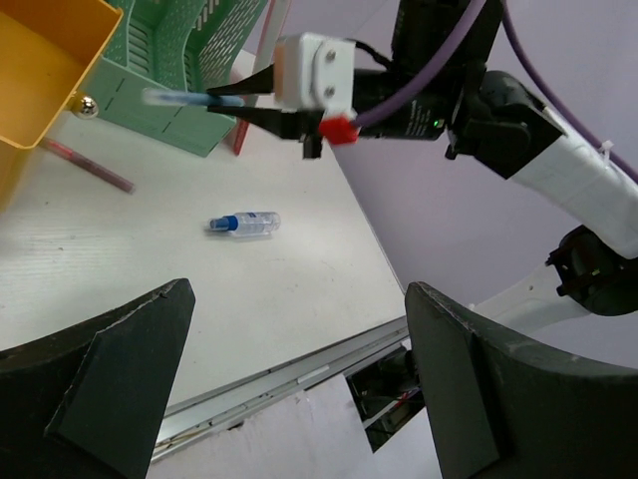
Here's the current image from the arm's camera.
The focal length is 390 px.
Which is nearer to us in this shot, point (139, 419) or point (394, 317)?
point (139, 419)
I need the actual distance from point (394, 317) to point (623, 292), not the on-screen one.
44.2 centimeters
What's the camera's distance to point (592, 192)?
35.6 centimeters
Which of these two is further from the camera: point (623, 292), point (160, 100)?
point (623, 292)
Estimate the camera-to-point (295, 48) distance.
21.8 centimeters
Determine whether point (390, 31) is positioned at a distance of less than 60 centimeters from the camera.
no
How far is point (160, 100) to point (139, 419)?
29.0 centimeters
